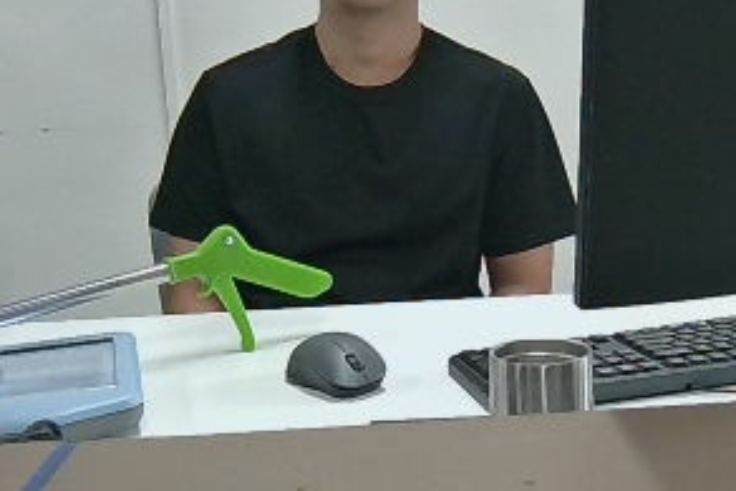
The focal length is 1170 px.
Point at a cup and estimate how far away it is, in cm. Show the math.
Pixel: (535, 373)
Edges: (490, 377), (591, 377)
Apparent size = 591 - 490 = 101 px
Physical size ≈ 5.5 cm
Depth = focal length · physical size / apparent size = 1170 · 5.5 / 101 = 63.7 cm
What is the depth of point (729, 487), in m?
0.502
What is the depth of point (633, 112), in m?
0.638
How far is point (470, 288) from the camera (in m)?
1.449
